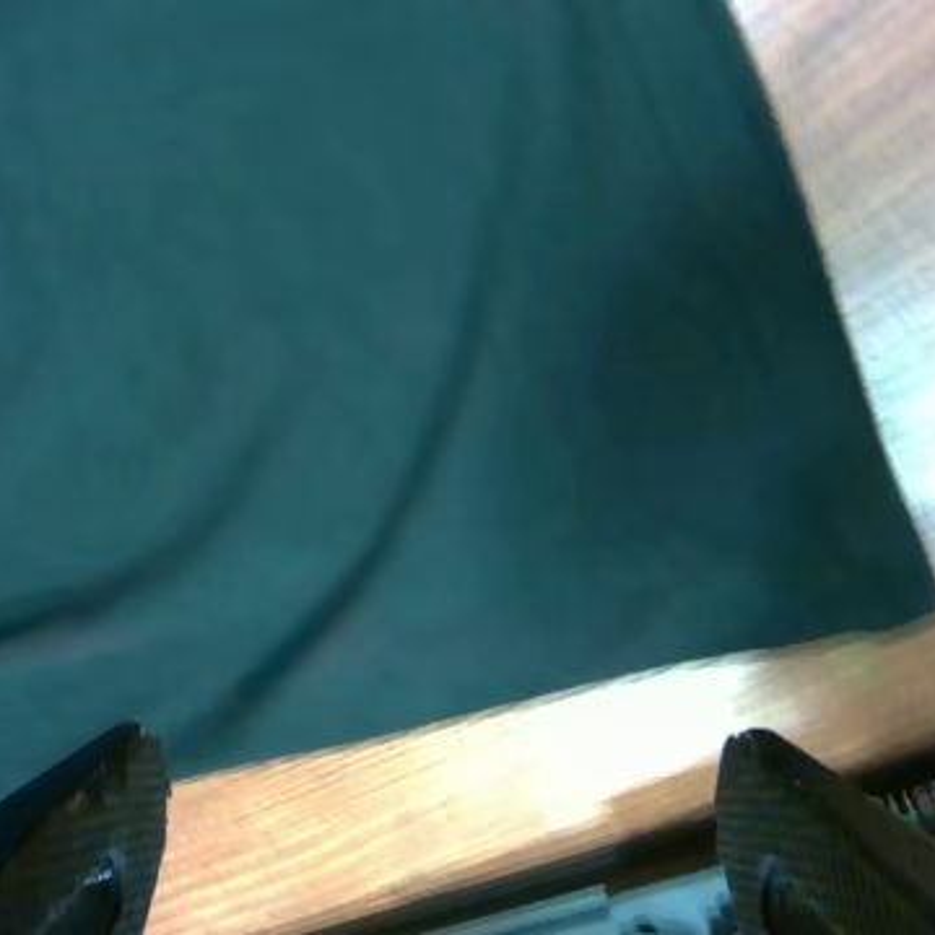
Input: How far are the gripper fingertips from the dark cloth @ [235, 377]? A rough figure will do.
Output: I estimate 0.18 metres.
